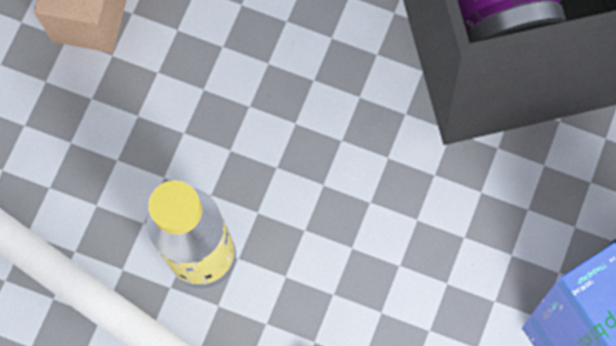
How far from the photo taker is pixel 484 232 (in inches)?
33.90

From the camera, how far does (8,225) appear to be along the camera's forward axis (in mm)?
853

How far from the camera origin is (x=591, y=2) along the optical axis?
35.68 inches

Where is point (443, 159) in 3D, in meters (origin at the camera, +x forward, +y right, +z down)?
(0.878, 0.098, -0.010)

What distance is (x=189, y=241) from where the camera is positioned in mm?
755

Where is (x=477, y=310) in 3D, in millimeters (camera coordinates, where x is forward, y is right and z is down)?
(845, 119, 97)

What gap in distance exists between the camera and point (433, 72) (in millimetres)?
846

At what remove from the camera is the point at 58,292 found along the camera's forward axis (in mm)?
842

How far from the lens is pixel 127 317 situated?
0.829 metres

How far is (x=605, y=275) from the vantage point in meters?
0.671

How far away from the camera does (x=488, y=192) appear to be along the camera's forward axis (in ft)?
2.853
